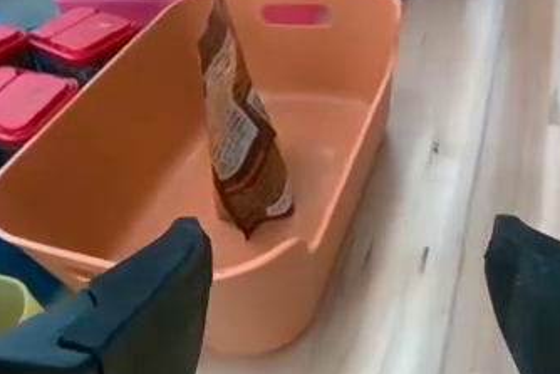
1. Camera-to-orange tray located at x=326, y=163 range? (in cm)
Relative to the camera, the orange tray located at x=326, y=163 sits at a depth of 33.8 centimeters.
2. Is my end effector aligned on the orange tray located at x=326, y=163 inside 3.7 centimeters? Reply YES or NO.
NO
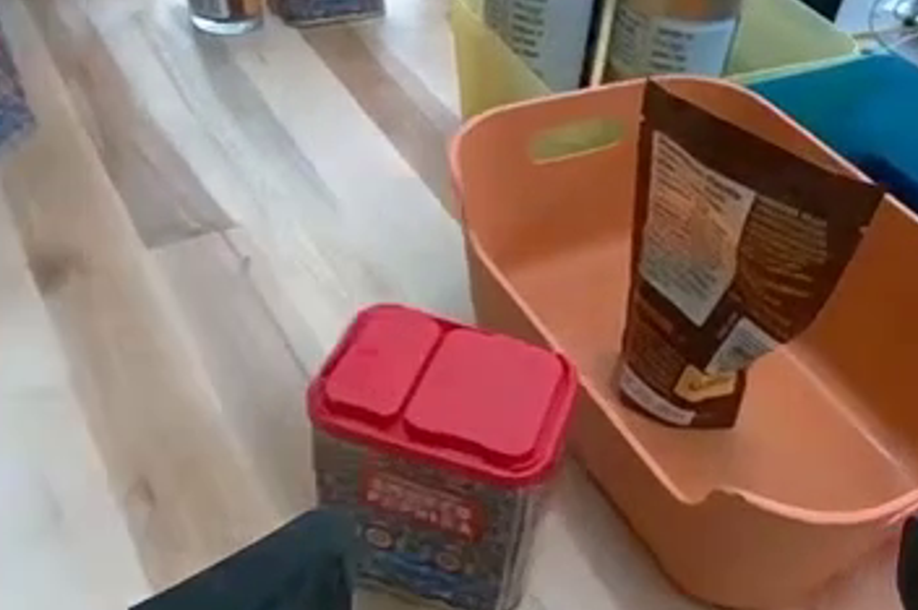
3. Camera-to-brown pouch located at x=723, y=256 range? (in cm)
Relative to the camera, the brown pouch located at x=723, y=256 sits at a depth of 27.4 centimeters.
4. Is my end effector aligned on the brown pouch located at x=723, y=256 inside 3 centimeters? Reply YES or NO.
NO
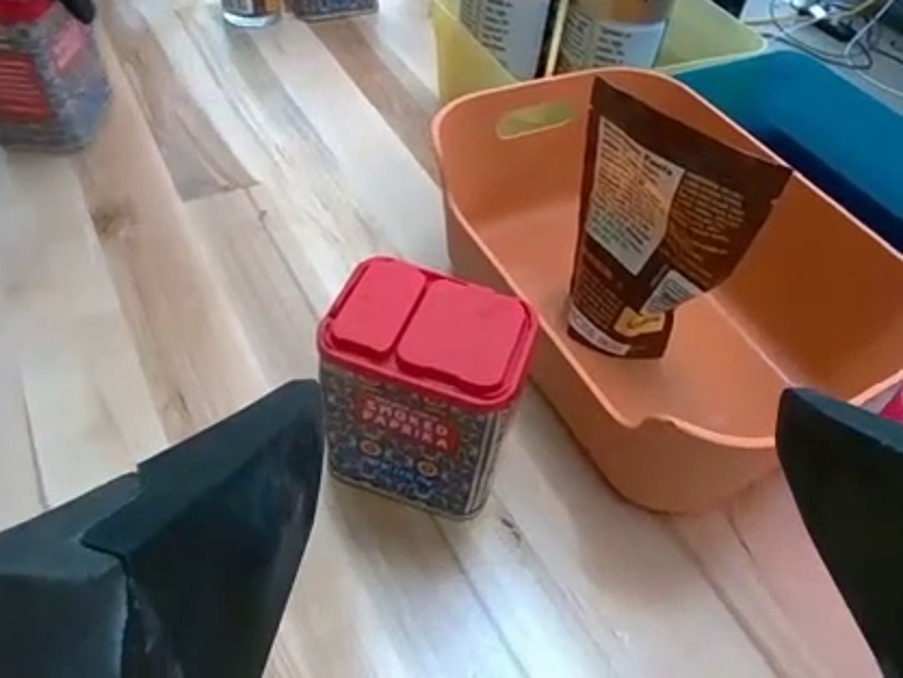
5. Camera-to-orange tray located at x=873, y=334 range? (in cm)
Relative to the camera, the orange tray located at x=873, y=334 sits at a depth of 29.4 centimeters.
